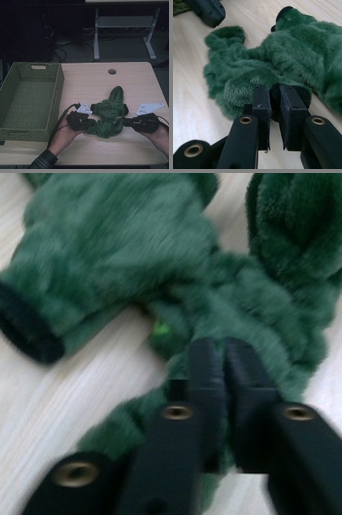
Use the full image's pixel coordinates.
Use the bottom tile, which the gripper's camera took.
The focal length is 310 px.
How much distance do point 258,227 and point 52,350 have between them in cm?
12.9

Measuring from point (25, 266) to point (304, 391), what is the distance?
0.154 metres

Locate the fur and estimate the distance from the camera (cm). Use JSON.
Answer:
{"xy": [234, 313], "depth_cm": 16.0}

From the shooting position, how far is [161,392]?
137 millimetres

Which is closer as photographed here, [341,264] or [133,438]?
[133,438]

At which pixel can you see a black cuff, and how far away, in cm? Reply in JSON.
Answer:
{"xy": [20, 324], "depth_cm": 15.2}

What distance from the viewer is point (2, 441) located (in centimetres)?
15.9

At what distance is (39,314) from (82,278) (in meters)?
0.027

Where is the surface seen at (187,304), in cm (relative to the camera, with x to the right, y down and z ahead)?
(0.9, -2.1, 16.6)

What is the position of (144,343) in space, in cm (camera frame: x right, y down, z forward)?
(-1.5, 0.0, 18.6)

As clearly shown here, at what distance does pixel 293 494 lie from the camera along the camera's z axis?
0.201 ft

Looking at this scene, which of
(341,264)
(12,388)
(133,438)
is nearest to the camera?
(133,438)

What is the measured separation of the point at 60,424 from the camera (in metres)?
0.164

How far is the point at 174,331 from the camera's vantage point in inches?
6.48

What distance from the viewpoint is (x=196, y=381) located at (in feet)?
0.275

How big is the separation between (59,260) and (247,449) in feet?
0.418

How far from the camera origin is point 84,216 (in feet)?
0.527

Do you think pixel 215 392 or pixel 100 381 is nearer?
pixel 215 392

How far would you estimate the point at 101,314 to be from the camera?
0.576ft
